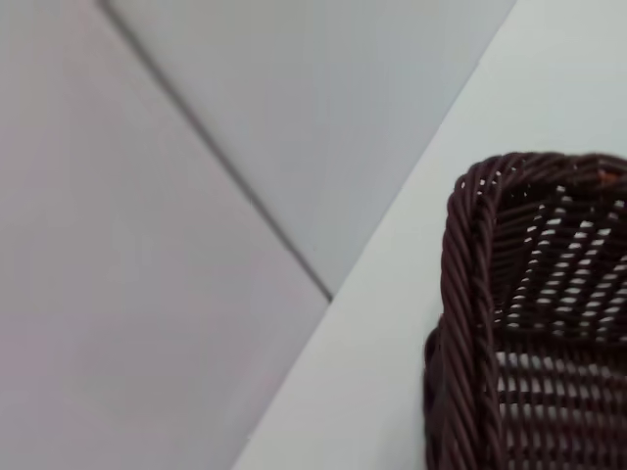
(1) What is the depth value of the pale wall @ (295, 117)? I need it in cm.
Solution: It's roughly 37.0 cm from the lens.
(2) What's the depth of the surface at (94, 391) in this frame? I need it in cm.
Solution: I'd say 29.8 cm.
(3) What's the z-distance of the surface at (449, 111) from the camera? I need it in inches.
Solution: That's 20.6 in.
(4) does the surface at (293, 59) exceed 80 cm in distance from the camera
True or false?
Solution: false
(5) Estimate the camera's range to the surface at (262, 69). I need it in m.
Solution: Close to 0.343 m.
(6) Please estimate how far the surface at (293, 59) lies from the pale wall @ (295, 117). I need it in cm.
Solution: Just about 3.5 cm.
